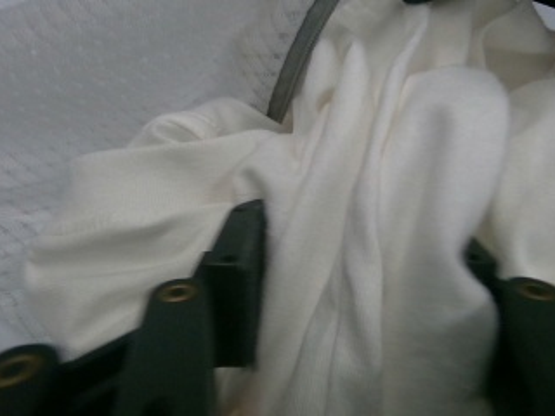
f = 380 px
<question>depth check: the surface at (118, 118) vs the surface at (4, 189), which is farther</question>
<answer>surface at (118, 118)</answer>
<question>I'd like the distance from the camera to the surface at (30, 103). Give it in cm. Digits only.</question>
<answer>20.4</answer>
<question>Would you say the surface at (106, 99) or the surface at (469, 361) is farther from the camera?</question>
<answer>surface at (106, 99)</answer>
